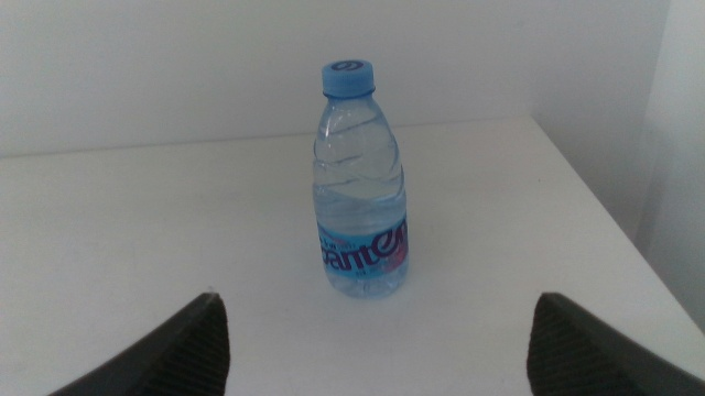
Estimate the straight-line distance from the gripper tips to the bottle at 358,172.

~20.5 cm

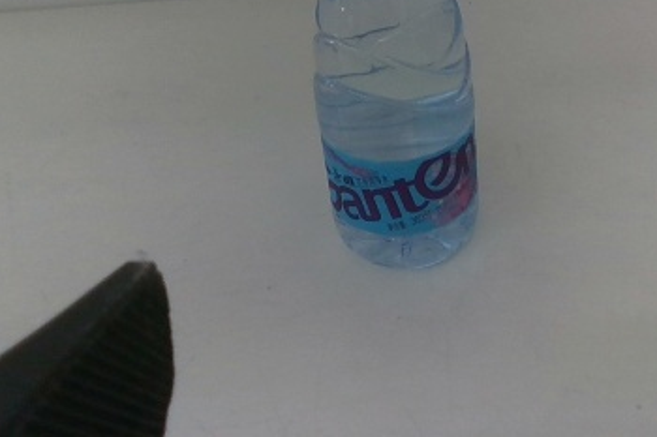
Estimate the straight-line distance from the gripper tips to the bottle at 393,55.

~20.4 cm

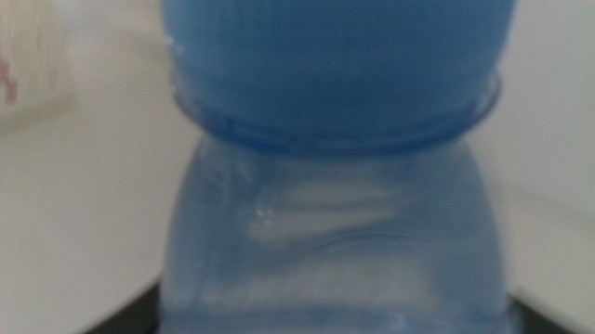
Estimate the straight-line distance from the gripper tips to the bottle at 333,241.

~11.8 cm

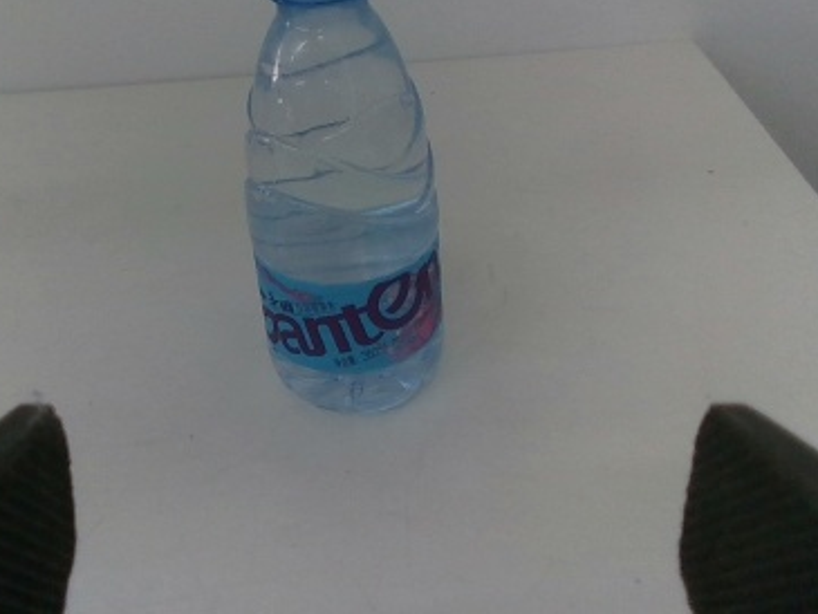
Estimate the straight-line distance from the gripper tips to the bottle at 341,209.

~20.4 cm

